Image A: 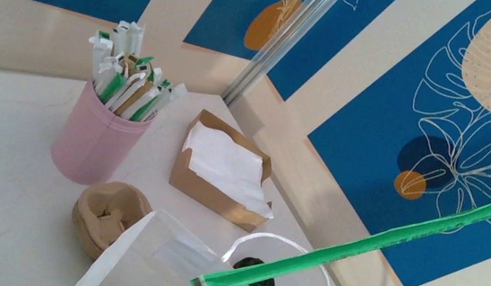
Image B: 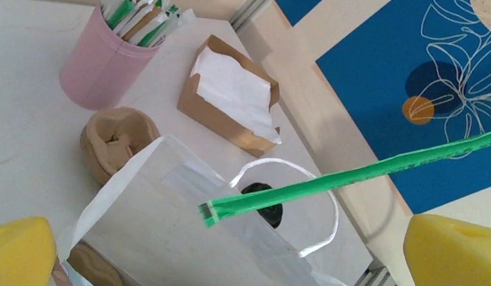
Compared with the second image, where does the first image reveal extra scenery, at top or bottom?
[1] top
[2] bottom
[1] top
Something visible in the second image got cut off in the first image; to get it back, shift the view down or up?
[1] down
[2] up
[1] down
